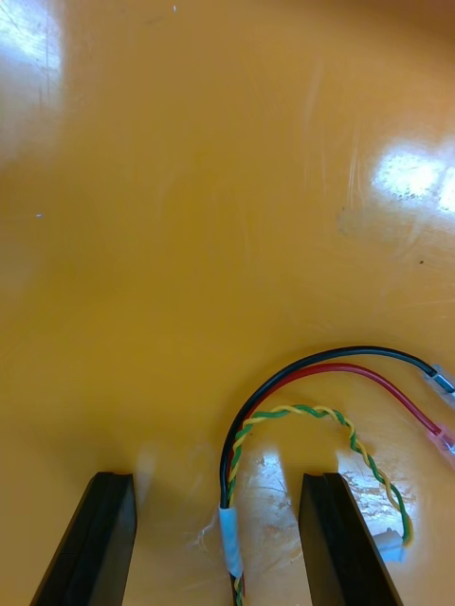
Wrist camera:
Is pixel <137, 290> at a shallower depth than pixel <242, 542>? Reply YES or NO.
YES
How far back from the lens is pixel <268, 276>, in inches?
3.4 in or so.
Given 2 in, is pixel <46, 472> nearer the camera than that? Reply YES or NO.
NO
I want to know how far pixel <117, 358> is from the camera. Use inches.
I'd estimate 3.6 in.
